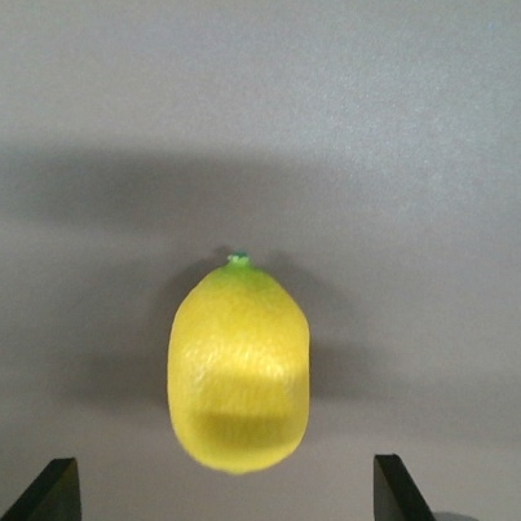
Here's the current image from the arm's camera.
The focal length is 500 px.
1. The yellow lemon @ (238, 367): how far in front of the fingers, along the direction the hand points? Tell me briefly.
The yellow lemon @ (238, 367): 0.7 in.
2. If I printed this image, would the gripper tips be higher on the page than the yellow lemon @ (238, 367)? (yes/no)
No.
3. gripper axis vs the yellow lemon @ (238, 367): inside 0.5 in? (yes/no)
no
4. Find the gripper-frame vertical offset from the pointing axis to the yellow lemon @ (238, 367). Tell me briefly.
Shift 1.1 in up.
